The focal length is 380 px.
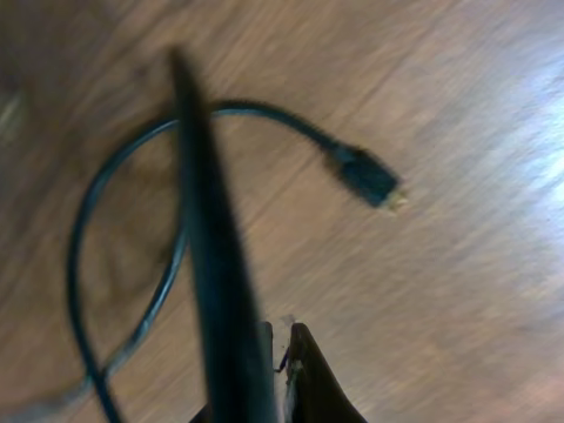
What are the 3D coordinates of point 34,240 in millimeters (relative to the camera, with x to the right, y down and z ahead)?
(-127, 15, 194)

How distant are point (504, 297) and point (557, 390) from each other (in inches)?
2.24

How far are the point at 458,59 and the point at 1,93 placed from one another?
19.5 cm

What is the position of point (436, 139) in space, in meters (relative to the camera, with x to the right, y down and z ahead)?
(0.061, -0.028, 0.150)

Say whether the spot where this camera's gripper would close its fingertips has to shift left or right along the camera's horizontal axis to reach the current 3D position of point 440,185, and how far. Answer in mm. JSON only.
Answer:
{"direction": "right", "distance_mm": 65}

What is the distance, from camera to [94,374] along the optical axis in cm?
21.9

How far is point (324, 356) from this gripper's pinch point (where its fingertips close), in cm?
10.5

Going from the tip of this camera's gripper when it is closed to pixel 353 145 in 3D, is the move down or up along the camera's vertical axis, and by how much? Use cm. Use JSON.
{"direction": "up", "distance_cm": 6.1}

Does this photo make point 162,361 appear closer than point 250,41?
No

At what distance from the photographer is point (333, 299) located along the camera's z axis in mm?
179

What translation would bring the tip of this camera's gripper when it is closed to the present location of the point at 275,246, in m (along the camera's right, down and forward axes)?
(-0.003, -0.019, 0.080)

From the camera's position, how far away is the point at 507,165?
14.9 cm

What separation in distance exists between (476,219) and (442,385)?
0.287 feet

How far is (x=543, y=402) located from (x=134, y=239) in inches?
8.32

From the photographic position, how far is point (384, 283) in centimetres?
17.3

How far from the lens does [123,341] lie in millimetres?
207

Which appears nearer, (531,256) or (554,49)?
(554,49)

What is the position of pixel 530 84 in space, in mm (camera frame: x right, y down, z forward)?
(91, -47, 138)

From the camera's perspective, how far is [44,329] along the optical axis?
0.21 metres

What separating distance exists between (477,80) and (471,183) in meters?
0.04

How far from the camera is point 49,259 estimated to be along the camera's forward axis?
19.7cm

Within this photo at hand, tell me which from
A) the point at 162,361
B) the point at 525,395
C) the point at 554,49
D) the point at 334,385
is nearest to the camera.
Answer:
the point at 334,385

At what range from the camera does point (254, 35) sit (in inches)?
5.79

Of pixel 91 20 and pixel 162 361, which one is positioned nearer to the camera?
pixel 91 20

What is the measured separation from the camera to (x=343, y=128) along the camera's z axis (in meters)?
0.15

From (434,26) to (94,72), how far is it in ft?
0.45

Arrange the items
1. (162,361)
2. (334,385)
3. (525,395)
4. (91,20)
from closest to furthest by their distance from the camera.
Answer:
(334,385) → (91,20) → (525,395) → (162,361)
